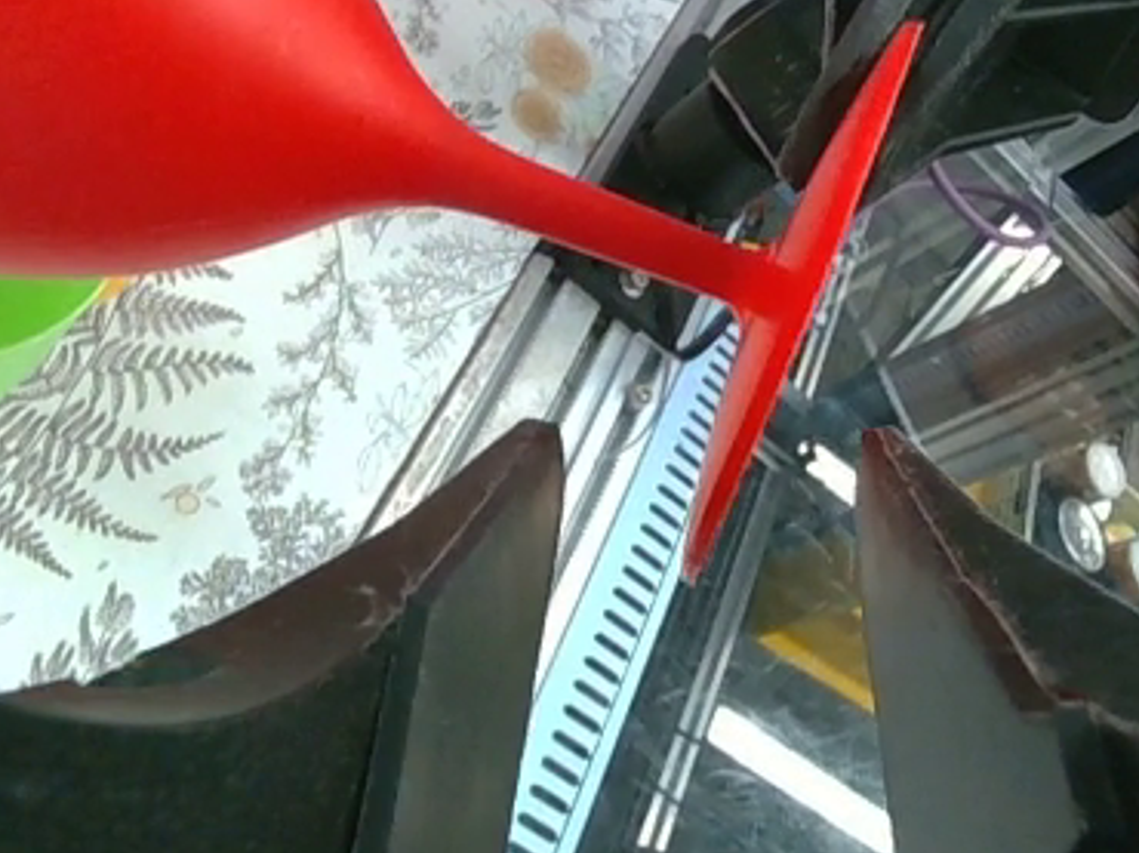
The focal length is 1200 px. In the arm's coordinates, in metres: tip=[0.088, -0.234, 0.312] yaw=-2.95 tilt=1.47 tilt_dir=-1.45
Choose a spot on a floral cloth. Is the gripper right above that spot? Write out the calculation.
Floral cloth: pixel (217, 426)
Going straight down, the gripper lands at: (57, 793)
Gap right in the image ≈ 0.018 m
Gap up in the image ≈ 0.125 m
Image right, in the arm's axes = (cos(yaw), sin(yaw)) = (cos(-2.95), sin(-2.95)) = (-0.982, -0.190)
Image up, in the arm's axes = (-sin(yaw), cos(yaw)) = (0.190, -0.982)
Move = gap right * image right + gap up * image up = 0.018 * (-0.982, -0.190) + 0.125 * (0.190, -0.982) = (0.006, -0.126) m
Target = tip + move = (0.088, -0.234) + (0.006, -0.126) = (0.094, -0.360) m
Length of the move = sqrt(0.006^2 + (-0.126)^2) = 0.126 m
Lined up (within 0.02 m)? 0.126 >= 0.02, so no
